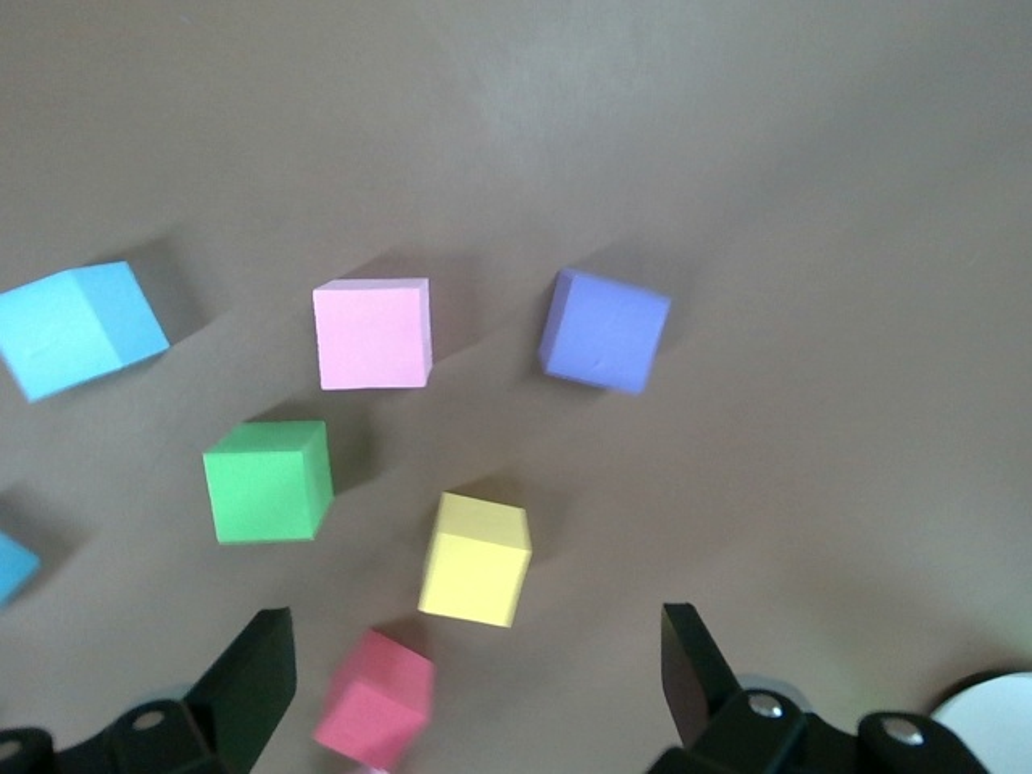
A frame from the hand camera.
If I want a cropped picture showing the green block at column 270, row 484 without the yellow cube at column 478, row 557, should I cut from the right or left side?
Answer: Right.
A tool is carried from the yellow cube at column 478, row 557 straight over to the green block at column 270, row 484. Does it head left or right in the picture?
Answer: Left.
